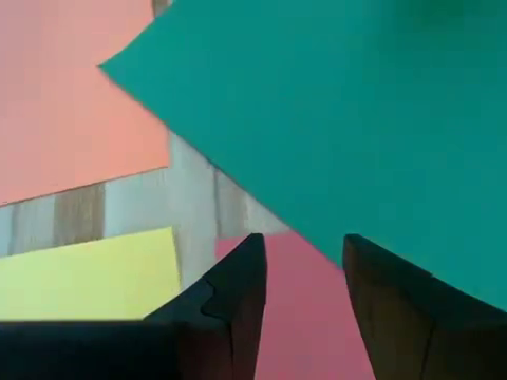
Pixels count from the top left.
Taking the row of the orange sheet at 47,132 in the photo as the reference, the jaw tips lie below it.
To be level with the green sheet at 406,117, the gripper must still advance 120 mm.
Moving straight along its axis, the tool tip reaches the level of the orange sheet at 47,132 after 139 mm.
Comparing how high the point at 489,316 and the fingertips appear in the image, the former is lower.
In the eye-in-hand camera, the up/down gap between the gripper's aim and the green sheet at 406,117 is 23 mm up.
